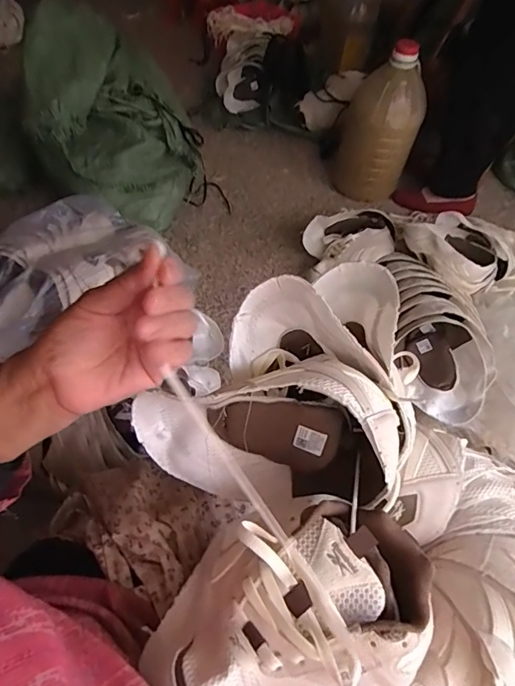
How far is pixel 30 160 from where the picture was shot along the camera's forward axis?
1121 mm

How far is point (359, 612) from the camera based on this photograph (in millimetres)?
297

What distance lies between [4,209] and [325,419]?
118.3 cm

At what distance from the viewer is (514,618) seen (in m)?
0.364

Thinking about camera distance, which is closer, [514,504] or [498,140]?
[514,504]

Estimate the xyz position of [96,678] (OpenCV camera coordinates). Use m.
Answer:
(-0.098, 0.203, 0.264)

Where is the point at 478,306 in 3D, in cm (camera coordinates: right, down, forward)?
(50.6, -8.5, 105.2)

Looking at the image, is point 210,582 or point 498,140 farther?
point 498,140

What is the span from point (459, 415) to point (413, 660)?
0.705 m

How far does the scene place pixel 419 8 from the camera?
1.693 m

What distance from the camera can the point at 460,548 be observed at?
16.20 inches

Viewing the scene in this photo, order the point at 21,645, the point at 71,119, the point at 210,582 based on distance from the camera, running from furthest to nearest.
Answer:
the point at 71,119
the point at 210,582
the point at 21,645

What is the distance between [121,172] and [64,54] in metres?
0.238

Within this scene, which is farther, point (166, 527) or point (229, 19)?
point (229, 19)

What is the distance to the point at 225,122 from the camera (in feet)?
4.740

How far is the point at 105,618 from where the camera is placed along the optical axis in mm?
332

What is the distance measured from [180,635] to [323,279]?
30.3cm

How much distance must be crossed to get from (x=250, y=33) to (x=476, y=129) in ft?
3.208

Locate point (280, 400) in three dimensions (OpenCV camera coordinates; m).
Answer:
(0.018, 0.048, 0.370)

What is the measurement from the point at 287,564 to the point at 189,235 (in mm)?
1002

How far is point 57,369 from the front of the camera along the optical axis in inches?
10.65

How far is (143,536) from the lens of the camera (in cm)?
38.6

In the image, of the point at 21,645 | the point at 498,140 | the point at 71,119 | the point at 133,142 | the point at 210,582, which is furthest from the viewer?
the point at 498,140
